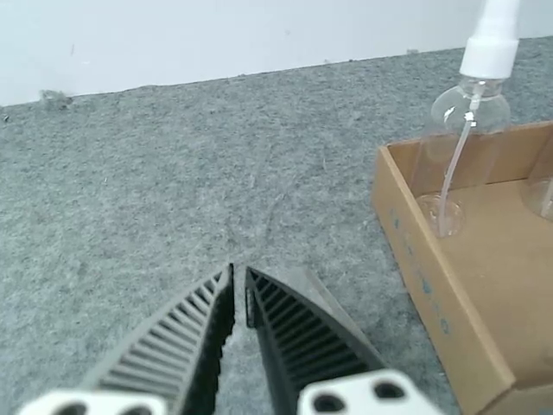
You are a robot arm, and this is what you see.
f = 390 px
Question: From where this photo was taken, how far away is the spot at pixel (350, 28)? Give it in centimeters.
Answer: 51.1 cm

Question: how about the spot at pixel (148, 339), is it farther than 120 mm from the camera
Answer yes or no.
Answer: no

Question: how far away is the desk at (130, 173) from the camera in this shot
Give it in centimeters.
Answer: 41.2 cm

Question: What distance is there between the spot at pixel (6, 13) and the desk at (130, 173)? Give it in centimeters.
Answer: 28.0 cm

